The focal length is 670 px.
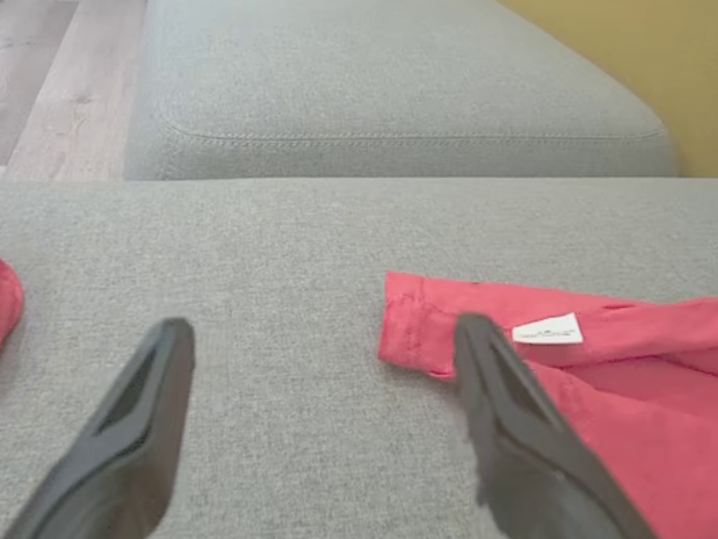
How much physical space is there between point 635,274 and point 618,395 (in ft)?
0.390

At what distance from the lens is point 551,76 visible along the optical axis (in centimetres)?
73.5

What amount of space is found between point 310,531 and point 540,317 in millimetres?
136

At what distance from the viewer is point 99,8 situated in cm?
211.6

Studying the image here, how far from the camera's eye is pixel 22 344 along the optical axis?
0.279 m

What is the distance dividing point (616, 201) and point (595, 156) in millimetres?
245

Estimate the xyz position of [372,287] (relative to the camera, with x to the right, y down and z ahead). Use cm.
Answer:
(0.7, 0.9, 33.5)

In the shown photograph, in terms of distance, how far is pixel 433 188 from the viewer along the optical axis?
0.461 m

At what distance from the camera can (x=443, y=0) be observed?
0.955 m

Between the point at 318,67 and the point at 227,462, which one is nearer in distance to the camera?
the point at 227,462

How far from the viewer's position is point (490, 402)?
88mm

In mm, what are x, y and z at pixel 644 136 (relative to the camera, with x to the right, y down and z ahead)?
(296, -139, 706)

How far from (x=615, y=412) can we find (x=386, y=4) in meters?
0.741

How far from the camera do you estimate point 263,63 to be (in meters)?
0.672

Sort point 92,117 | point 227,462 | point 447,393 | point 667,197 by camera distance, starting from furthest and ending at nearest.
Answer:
point 92,117, point 667,197, point 447,393, point 227,462

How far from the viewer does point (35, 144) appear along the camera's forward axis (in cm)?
126.8

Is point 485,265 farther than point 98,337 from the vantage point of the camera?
Yes

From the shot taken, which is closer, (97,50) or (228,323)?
(228,323)

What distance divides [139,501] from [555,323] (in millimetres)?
224

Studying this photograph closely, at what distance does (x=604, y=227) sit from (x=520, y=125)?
270mm

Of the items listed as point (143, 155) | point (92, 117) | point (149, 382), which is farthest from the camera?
point (92, 117)

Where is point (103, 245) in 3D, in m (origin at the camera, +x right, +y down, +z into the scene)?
(-0.138, -0.013, 0.351)

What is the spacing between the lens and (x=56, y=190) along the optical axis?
1.346ft
